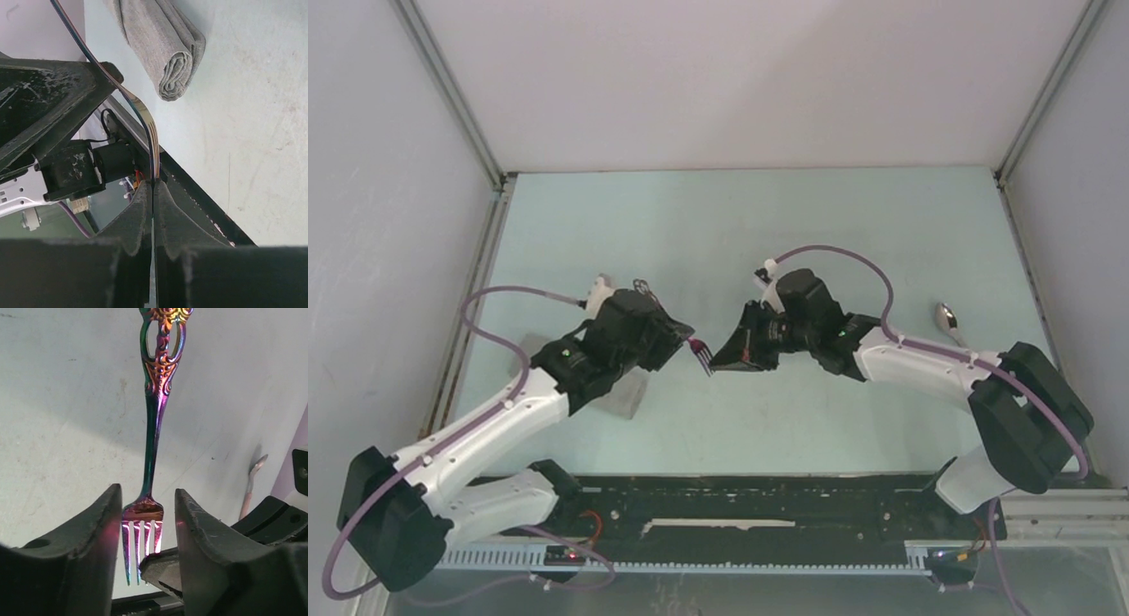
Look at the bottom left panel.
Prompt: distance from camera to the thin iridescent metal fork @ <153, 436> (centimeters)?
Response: 14.4 centimeters.

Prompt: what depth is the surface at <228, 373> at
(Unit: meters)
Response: 0.433 meters.

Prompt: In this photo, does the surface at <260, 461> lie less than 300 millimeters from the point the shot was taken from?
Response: Nope.

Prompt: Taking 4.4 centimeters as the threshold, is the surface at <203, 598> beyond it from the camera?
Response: Yep.

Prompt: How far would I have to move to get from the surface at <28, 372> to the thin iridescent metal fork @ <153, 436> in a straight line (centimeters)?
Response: 14.3 centimeters.

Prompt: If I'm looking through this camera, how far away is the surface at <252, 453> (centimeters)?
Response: 59.0 centimeters.

